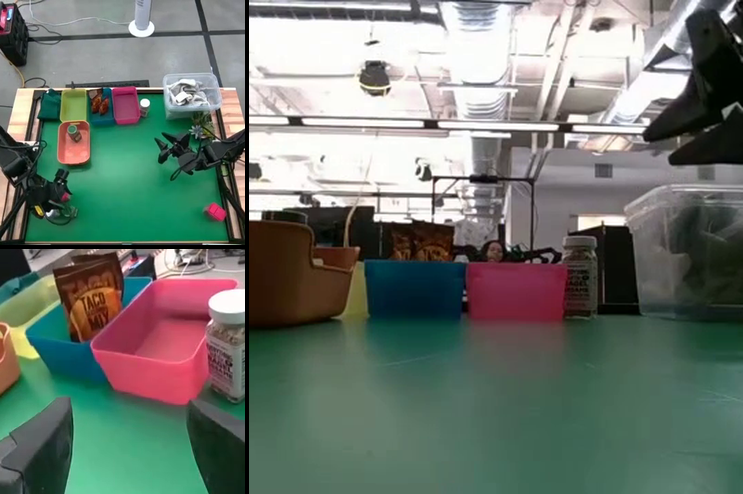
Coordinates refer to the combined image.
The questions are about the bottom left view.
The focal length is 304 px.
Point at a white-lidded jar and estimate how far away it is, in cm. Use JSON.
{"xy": [237, 344], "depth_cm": 27.2}
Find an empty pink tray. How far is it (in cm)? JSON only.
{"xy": [161, 347], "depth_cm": 42.8}
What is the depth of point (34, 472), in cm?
6.8
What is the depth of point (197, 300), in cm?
44.0
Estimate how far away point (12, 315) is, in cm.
56.6
